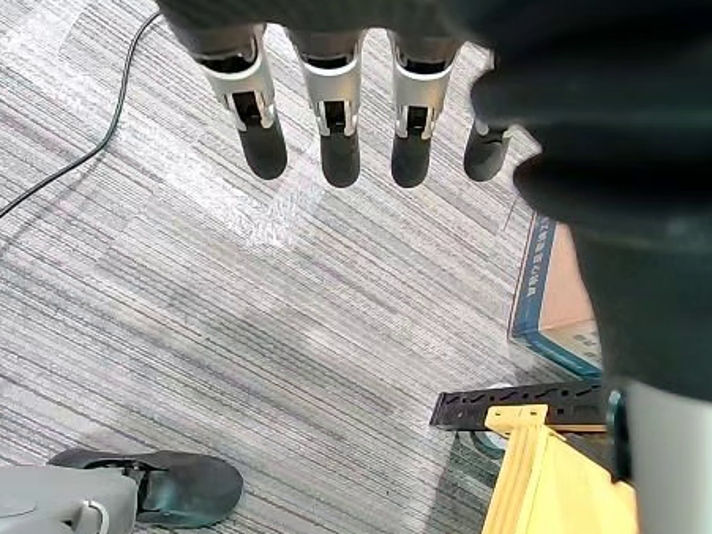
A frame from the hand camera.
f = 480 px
Work out how far the spot at pixel <513, 370> is from the floor located at <106, 304>. Use millimeters. A rough figure will do.
549

Of the two, the floor located at <106, 304> and the spot at pixel <164, 45>, which is closest to the camera?
floor located at <106, 304>

the depth at the spot at pixel <513, 370> in millimeters? A rough figure will do.
706

I want to know how far the spot at pixel <87, 449> is from the spot at pixel <507, 392>. Use millimeters. A rough figure will do.
449

Measure the straight-line distance from the spot at pixel <387, 422> to the spot at pixel <164, 45>. Use millimeters. A rough figure will do.
578

Give me the range from the camera to the spot at pixel <507, 392>. Use millimeters. A rough figure will do.
546

